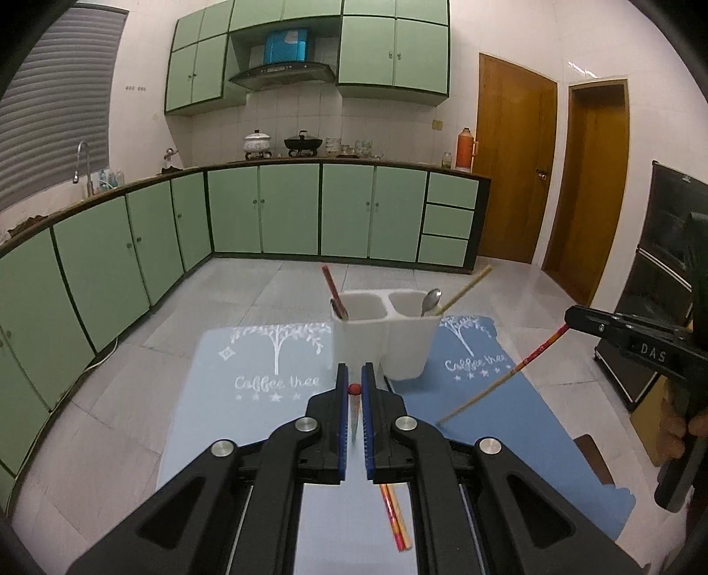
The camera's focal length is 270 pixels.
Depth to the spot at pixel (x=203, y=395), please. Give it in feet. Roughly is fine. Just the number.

1

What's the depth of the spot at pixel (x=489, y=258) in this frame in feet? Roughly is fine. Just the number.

8

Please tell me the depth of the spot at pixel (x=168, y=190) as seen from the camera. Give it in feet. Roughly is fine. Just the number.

4

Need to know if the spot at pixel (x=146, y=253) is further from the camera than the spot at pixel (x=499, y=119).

no

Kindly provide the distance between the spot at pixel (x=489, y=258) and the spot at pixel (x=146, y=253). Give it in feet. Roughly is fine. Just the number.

9

